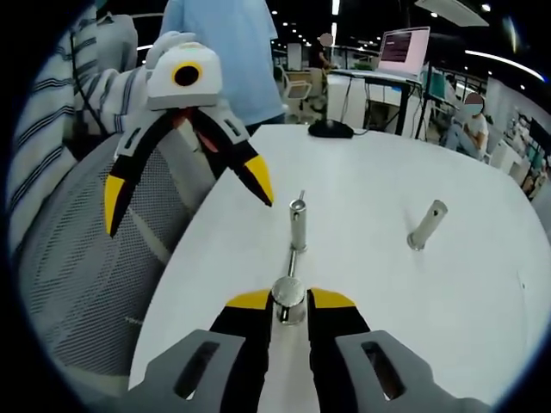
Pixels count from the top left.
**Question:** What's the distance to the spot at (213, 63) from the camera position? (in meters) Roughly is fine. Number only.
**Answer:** 0.11

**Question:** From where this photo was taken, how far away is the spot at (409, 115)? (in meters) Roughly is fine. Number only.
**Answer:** 1.34

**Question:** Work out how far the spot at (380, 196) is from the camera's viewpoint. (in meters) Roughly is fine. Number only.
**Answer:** 0.24

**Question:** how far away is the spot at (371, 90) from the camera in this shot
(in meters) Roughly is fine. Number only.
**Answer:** 1.39

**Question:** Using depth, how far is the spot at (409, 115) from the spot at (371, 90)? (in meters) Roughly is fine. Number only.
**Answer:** 0.46

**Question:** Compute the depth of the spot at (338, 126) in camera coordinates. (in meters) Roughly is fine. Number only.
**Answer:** 0.39

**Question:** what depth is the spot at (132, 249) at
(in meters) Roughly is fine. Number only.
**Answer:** 0.16

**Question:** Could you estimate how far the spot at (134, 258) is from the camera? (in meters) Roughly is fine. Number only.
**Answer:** 0.16

